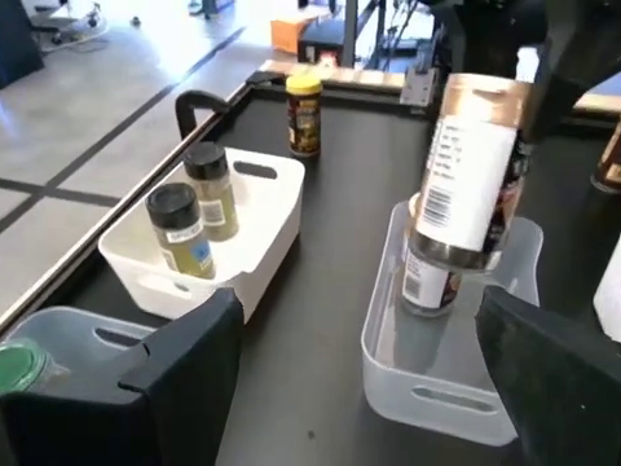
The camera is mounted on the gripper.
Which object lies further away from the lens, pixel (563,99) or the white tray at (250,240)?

The white tray at (250,240).

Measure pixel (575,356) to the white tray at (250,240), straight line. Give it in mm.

Roughly 447 mm.

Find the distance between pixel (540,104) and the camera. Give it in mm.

Roughly 211 mm.

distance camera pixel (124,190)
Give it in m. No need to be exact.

Roughly 2.13 m.

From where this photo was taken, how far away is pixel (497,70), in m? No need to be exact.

Roughly 0.27 m.

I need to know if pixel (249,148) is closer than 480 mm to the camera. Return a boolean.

False

